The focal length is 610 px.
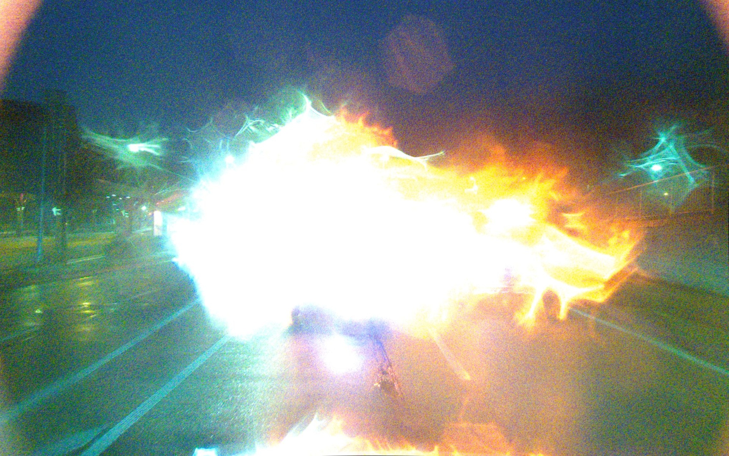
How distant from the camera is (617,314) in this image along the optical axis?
10.3 metres

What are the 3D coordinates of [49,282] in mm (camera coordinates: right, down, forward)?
(-8367, 1449, 15977)

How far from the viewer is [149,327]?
8610 mm

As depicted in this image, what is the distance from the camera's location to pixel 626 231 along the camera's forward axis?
61.3ft

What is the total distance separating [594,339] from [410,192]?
156 ft

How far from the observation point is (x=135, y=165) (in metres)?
33.1

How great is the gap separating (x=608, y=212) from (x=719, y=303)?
10775mm

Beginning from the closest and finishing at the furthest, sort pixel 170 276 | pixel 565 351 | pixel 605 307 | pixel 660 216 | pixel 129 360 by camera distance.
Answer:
pixel 129 360
pixel 565 351
pixel 605 307
pixel 660 216
pixel 170 276

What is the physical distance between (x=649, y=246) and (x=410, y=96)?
1571 inches

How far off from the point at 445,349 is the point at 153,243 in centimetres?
2481

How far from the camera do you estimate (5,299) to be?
1229 cm

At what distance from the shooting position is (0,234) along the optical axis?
49.8m

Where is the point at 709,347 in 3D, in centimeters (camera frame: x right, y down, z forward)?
(407, 141, 736)

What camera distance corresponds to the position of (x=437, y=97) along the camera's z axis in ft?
179

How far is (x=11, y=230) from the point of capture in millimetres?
51740

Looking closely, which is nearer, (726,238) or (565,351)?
(565,351)

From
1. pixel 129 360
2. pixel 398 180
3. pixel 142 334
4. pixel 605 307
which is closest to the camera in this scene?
pixel 129 360

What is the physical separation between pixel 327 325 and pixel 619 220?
13871mm

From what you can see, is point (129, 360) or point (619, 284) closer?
point (129, 360)

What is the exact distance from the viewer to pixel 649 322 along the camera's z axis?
905 centimetres

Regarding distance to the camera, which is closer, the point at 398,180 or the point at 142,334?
the point at 142,334

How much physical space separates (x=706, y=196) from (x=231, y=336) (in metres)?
11.1

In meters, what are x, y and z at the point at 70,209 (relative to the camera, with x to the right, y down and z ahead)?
(-11.47, -0.55, 23.42)
